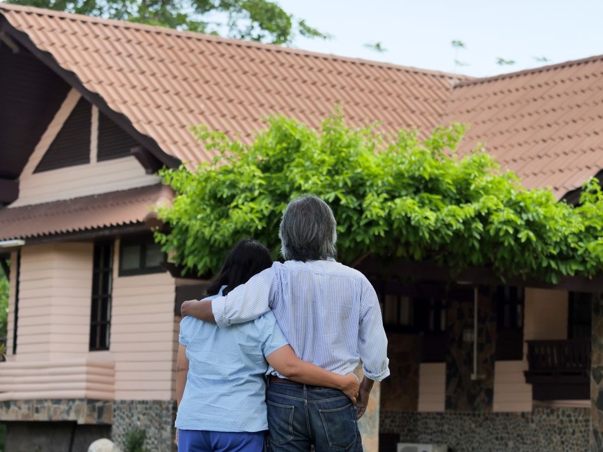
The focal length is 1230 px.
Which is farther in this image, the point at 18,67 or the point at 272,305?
the point at 18,67

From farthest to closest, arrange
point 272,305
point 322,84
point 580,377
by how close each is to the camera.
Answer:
point 322,84 > point 580,377 > point 272,305

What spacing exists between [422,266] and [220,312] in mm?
7835

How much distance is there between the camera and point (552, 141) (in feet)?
54.5

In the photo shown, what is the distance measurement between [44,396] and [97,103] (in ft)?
14.0

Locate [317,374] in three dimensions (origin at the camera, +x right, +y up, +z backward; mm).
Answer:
(65, -590, -4864)

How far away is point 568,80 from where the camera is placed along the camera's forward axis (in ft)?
60.9

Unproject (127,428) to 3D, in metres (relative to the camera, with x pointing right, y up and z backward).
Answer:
(-2.33, -2.71, -16.47)

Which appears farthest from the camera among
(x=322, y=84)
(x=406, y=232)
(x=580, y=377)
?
(x=322, y=84)

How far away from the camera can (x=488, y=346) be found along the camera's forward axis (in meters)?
17.2

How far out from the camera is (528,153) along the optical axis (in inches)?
654

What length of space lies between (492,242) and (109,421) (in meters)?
6.93

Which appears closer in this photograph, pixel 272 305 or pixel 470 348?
pixel 272 305

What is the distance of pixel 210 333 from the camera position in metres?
5.07

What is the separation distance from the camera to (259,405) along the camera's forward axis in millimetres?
4950

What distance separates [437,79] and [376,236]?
391 inches

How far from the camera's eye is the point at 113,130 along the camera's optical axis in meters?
17.5

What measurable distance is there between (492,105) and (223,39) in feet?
14.1

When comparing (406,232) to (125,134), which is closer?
(406,232)

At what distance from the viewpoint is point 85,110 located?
18136 millimetres

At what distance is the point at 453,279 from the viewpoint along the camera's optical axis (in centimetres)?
1277

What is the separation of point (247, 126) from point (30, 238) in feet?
11.4

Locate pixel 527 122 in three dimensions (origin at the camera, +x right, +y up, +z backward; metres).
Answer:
(3.27, 1.49, -17.76)
